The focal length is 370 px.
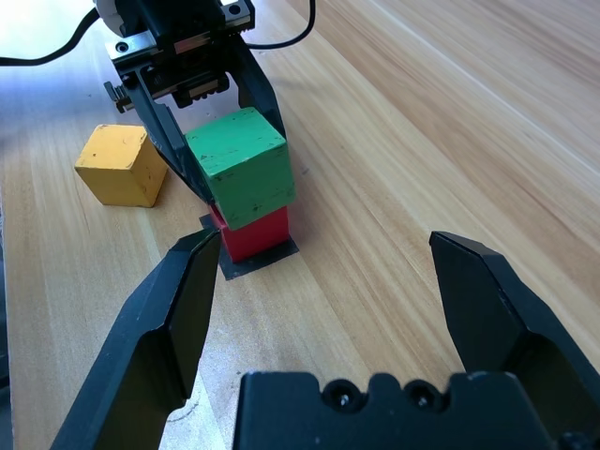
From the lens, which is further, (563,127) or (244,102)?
(563,127)

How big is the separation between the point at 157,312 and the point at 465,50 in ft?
1.306

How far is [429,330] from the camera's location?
207 millimetres

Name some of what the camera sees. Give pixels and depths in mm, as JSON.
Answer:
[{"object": "green block", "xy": [238, 165], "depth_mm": 168}, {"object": "red block", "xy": [255, 232], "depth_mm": 219}]

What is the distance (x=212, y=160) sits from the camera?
0.560ft

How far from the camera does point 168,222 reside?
25.3cm

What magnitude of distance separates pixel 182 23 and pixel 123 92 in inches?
2.19

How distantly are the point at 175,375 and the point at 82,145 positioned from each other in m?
0.272

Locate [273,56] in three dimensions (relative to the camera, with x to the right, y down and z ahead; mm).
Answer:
(-21, -166, 365)

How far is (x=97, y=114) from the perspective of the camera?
12.54 inches

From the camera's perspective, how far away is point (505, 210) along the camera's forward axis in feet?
0.829

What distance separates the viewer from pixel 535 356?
7.9 cm

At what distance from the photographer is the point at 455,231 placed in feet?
0.802

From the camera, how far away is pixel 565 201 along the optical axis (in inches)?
10.09

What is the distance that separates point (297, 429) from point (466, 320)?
0.069 metres

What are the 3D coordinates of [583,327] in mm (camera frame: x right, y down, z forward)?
(163, 58, 205)

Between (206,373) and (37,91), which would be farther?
(37,91)

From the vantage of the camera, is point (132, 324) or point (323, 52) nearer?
point (132, 324)
